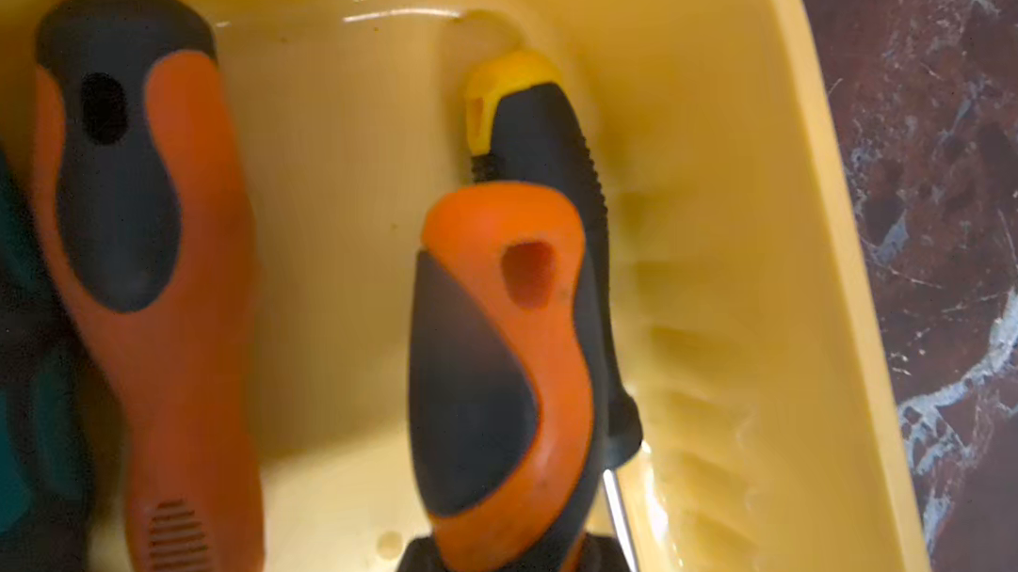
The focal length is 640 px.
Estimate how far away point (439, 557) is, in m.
0.086
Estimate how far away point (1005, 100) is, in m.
0.216
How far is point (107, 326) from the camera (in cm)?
9.8
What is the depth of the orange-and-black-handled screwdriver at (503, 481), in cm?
7.4
